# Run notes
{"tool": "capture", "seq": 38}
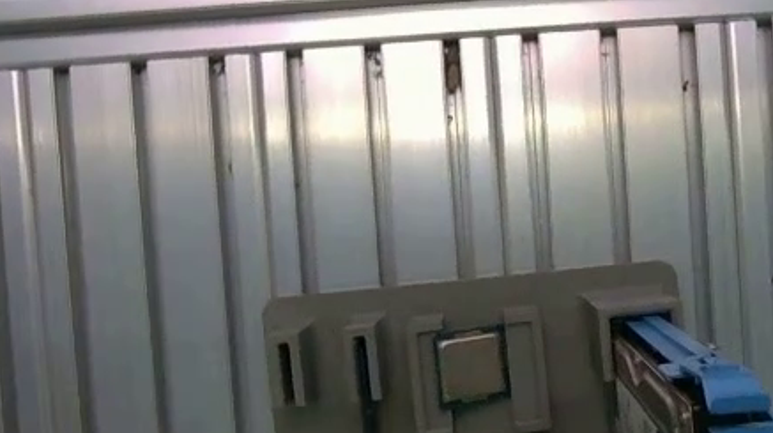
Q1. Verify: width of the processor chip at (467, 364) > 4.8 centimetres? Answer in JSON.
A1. {"result": false}

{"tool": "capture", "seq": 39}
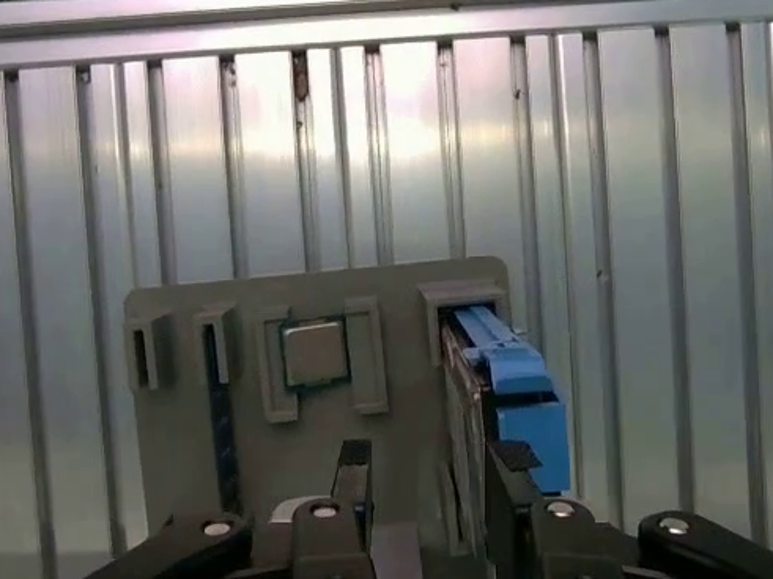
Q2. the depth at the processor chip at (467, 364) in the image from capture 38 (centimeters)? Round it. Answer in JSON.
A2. {"result_cm": 34}

